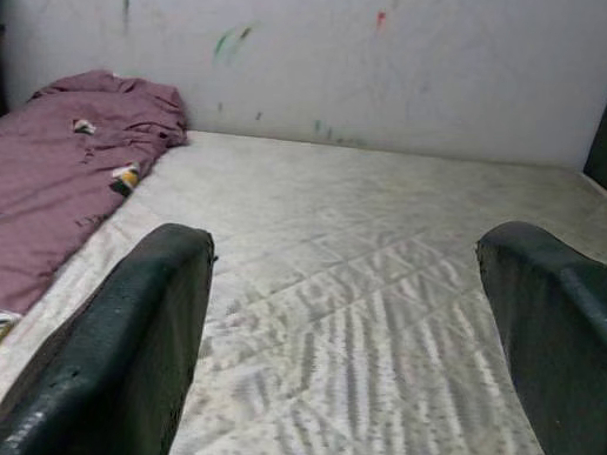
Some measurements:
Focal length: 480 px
measured depth of the surface at <524, 326>: 87 millimeters.
the surface at <94, 268> observed depth: 812 millimeters.
the surface at <308, 195> z distance from camera: 1122 millimeters.
